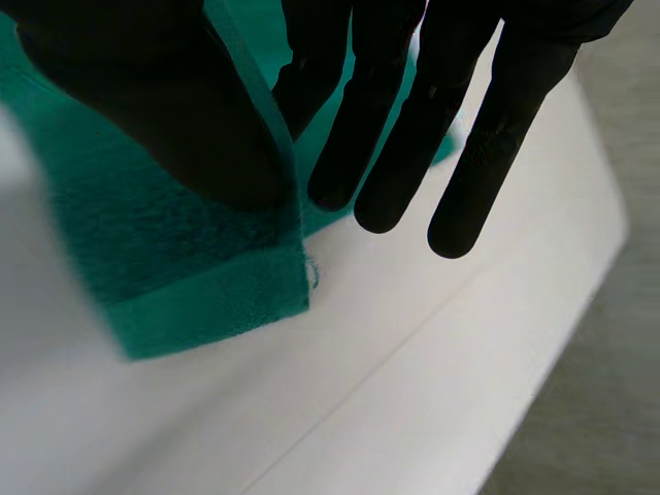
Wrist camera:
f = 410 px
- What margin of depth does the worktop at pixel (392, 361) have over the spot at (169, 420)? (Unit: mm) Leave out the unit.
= 87
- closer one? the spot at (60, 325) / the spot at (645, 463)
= spot at (60, 325)
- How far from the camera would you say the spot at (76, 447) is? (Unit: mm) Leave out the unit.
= 172
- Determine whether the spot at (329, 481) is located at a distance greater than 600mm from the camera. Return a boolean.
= False
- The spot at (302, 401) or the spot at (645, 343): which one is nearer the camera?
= spot at (302, 401)
